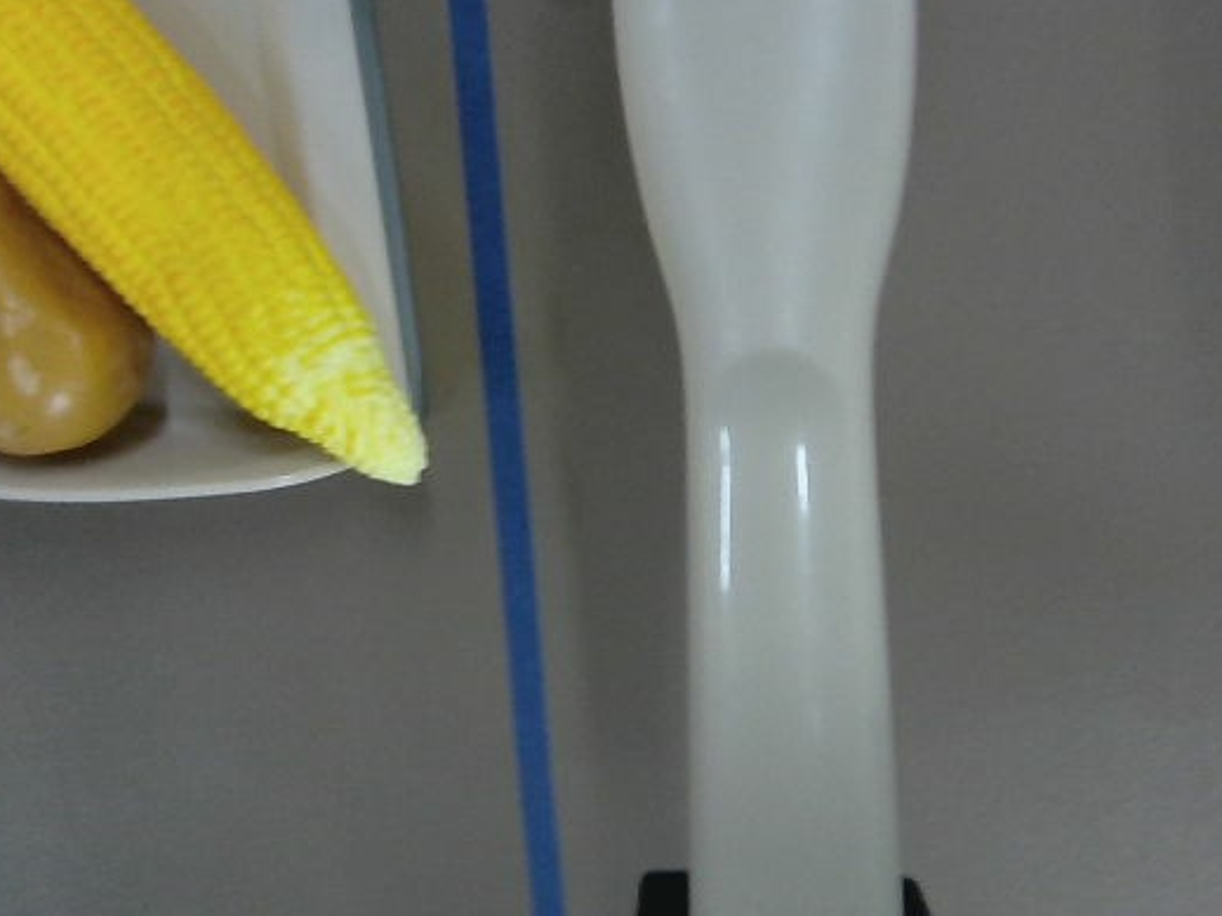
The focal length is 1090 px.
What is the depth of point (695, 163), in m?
0.115
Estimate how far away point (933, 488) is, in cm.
28.7
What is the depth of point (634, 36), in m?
0.118
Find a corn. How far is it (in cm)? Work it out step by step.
Pixel: (55, 74)
Endpoints: (83, 256), (233, 120)
Size in pixels = √((233 - 83)² + (256 - 120)²) = 202 px
Physical size ≈ 4.7 cm
Distance = focal length × physical size / size in pixels = 1090 × 4.7 / 202 = 25.4 cm
